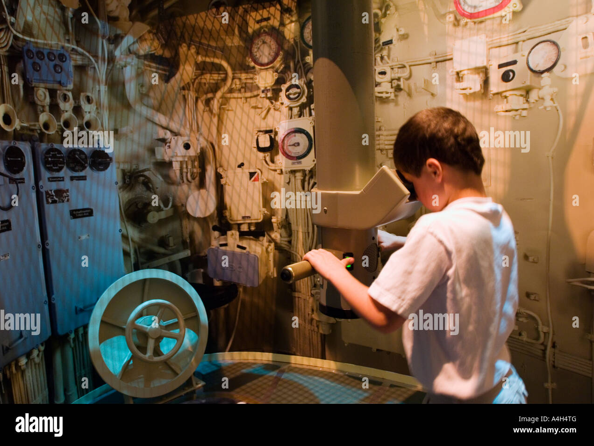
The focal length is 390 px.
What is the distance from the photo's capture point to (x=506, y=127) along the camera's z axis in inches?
90.3

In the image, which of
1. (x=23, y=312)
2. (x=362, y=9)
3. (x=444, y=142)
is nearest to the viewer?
(x=444, y=142)

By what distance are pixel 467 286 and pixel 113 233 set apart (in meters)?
2.25

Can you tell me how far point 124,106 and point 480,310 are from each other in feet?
8.28

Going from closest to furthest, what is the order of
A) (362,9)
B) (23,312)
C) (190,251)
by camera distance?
1. (362,9)
2. (23,312)
3. (190,251)

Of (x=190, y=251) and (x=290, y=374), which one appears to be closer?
(x=290, y=374)

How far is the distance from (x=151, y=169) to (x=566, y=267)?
2.71 metres

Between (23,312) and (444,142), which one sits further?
(23,312)

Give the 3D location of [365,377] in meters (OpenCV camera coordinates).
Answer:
(0.41, 0.94, 2.34)

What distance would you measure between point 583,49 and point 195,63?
2420mm

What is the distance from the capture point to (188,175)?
2892 millimetres

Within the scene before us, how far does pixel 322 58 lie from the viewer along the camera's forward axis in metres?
1.49

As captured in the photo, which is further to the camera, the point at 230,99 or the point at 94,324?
the point at 230,99

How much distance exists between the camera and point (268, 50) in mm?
2839

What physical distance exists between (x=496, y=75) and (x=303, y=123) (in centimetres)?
124

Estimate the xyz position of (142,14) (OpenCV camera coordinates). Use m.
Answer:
(-1.08, -1.45, 2.69)

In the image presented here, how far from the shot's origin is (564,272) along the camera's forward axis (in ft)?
7.23

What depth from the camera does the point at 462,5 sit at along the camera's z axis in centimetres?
232

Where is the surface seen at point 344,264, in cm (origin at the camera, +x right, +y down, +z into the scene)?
(17, 15, 142)

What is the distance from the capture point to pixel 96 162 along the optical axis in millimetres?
2443

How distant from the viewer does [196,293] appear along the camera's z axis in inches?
91.4

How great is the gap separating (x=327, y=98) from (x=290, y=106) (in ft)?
4.64

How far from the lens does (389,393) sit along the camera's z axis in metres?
2.16
